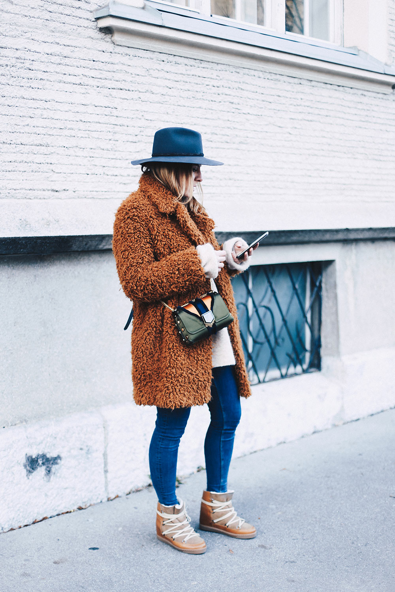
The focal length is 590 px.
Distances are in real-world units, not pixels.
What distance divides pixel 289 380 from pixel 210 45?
2.51 meters

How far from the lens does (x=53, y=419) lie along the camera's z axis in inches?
127

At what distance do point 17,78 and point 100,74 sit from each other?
20.1 inches

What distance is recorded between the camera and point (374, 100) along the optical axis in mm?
5086

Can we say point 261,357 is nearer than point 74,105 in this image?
No

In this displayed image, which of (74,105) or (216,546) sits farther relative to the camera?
(74,105)

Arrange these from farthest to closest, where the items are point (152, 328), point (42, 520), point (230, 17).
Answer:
point (230, 17) > point (42, 520) > point (152, 328)

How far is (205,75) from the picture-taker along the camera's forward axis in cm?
393

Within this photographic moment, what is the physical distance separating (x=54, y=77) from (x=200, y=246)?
1.44m

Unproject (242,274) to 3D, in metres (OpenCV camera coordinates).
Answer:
(0.34, -0.17, 4.48)

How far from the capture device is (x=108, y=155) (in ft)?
11.3

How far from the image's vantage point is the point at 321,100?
4.68 meters

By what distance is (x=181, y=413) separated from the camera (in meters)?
2.63

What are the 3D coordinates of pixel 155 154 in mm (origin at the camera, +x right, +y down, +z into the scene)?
(-182, -621, 2582)

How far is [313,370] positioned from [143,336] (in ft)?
8.93

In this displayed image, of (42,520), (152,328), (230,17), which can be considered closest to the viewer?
(152,328)

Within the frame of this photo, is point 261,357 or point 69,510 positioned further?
point 261,357

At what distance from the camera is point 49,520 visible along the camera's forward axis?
3123mm

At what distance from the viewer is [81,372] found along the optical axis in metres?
3.37

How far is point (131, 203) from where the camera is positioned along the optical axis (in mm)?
2508

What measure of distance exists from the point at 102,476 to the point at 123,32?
257cm

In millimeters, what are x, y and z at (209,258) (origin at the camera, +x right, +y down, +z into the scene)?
(49, -158, 2469)

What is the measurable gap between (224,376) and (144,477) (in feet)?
3.80
